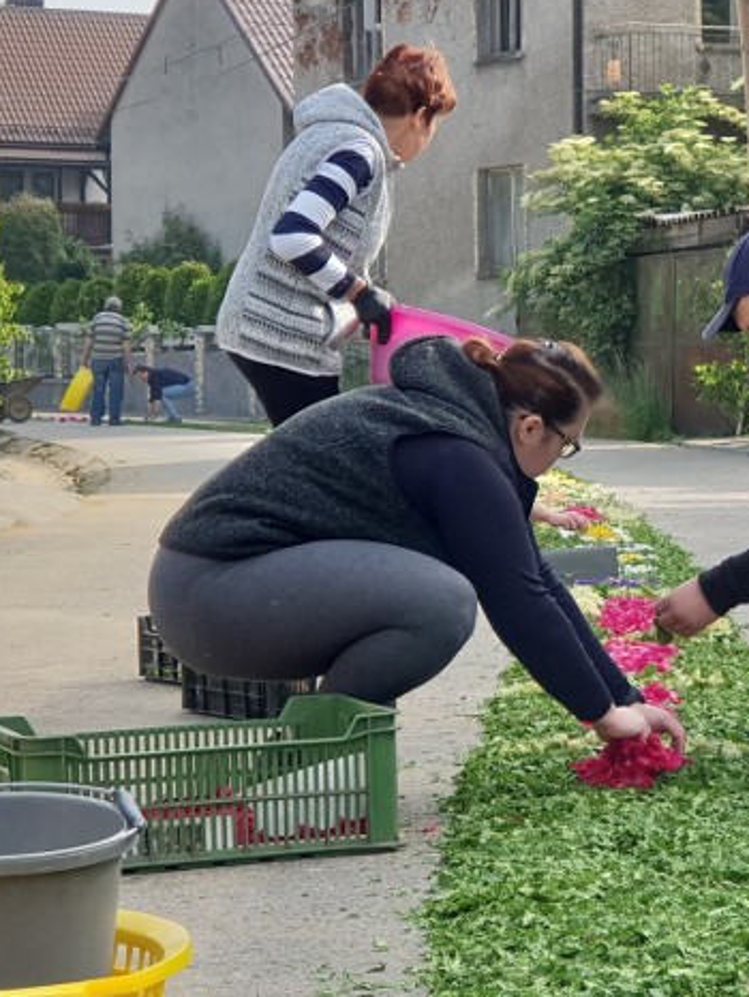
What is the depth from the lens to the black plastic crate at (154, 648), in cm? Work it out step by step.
Edge pixels: (149, 615), (153, 683)
Real span across the line of sight: about 23.0 cm
Span in the image = sqrt((153 - 149)^2 + (683 - 615)^2) = 68 px
Focal length: about 2570 px
Distance = focal length * real span / span in the image = 2570 * 23.0 / 68 = 869.3 cm
